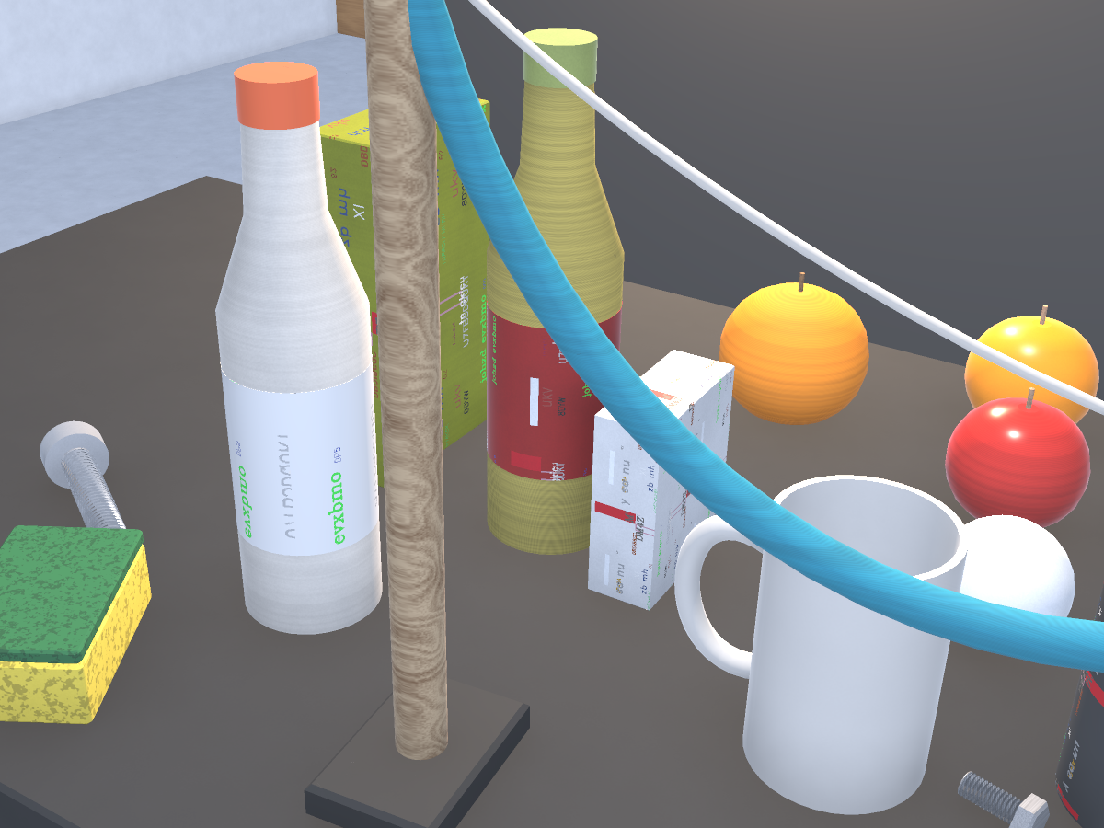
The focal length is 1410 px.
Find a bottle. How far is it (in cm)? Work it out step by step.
Position in the image: (297, 373)
Edge pixels: (279, 62), (309, 633)
Size in the image = √((309 − 279)² + (633 − 62)²) = 572 px
Real size ≈ 23.5 cm
Depth = focal length × real size ÷ size in the image = 1410 × 23.5 ÷ 572 = 57.9 cm
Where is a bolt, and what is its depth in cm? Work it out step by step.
Position in the image: (1005, 803)
Edge pixels: (958, 788), (1046, 819)
Size in the image = √((1046 − 958)² + (819 − 788)²) = 93 px
Real size ≈ 3.1 cm
Depth = focal length × real size ÷ size in the image = 1410 × 3.1 ÷ 93 = 47.0 cm
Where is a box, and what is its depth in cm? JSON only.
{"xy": [643, 493], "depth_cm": 58.8}
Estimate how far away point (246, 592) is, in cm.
60.3
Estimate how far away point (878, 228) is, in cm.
113.3
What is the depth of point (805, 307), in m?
0.729
